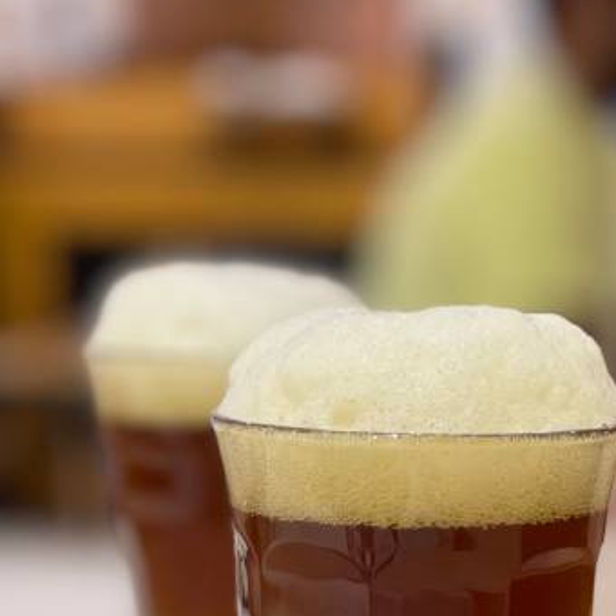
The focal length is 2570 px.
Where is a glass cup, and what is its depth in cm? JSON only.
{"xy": [406, 606], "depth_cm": 53.9}
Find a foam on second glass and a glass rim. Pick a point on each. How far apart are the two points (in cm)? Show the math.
Foam on second glass: at (189, 334), depth ≈ 69.6 cm
Glass rim: at (421, 435), depth ≈ 52.2 cm
Gap across the image ≈ 7.1 cm
Depth gap = 69.6 - 52.2 = 17.4 cm
Total distance = sqrt(gap across the image^2 + depth gap^2) = sqrt(7.1^2 + 17.4^2) = 18.8 cm
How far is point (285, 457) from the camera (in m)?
0.534
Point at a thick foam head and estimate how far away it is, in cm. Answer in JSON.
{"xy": [421, 419], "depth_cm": 52.4}
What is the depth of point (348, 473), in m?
0.530
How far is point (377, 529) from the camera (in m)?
0.534
